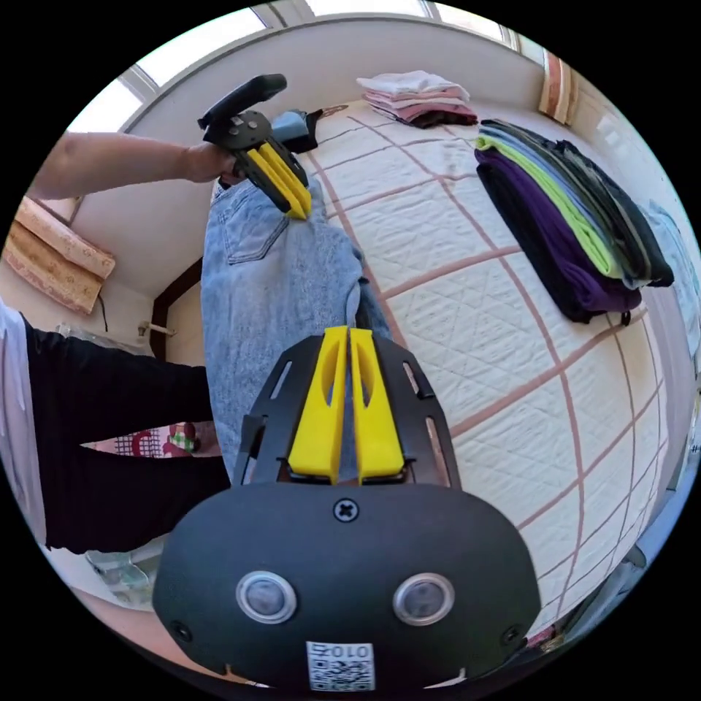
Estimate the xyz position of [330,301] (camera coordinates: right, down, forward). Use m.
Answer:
(-0.027, -0.068, 0.231)

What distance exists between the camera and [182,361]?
113.8cm

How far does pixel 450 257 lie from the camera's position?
249 millimetres

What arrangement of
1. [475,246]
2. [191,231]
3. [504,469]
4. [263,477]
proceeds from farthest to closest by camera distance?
[191,231] > [475,246] > [504,469] > [263,477]

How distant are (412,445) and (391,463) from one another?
0.034 feet

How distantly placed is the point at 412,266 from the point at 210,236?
0.394 m

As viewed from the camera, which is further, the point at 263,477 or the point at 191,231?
the point at 191,231

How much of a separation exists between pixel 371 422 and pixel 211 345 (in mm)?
289

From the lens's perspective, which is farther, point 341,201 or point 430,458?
point 341,201

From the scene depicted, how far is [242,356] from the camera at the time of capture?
0.813 feet

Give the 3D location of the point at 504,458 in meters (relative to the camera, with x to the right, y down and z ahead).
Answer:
(0.185, 0.121, 0.194)

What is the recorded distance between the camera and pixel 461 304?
0.236 meters

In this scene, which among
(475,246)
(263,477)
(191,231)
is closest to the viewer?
(263,477)

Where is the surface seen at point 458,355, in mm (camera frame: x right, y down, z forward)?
(126, -5, 227)

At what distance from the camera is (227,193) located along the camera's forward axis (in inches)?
12.31

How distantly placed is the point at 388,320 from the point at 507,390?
6.84 inches

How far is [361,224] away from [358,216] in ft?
0.069

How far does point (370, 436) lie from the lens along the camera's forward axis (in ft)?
0.231

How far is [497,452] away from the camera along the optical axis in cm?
19.7

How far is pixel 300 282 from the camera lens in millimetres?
247

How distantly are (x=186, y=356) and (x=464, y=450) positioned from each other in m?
1.600

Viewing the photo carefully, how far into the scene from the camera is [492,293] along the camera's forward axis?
22.9cm

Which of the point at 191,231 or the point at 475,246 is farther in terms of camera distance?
the point at 191,231
